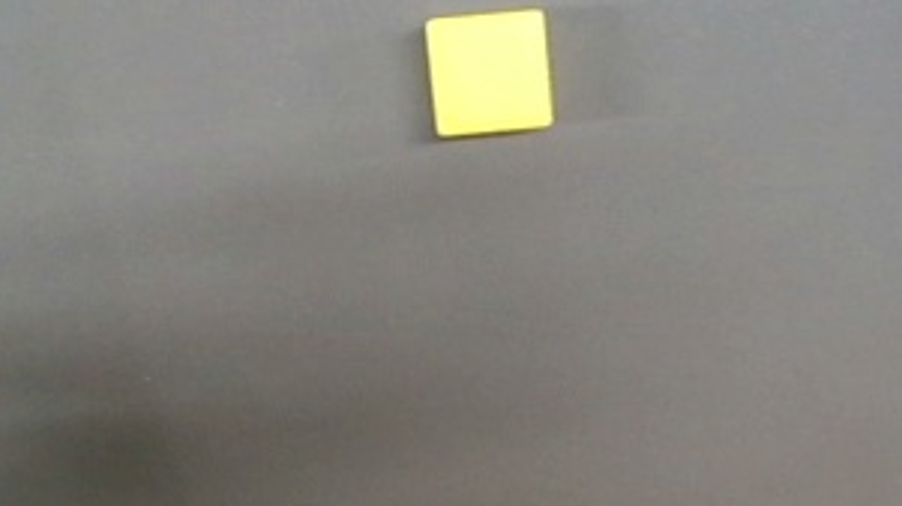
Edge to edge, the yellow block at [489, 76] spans 5.0 centimeters.
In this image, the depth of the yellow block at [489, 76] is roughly 51.0 centimeters.
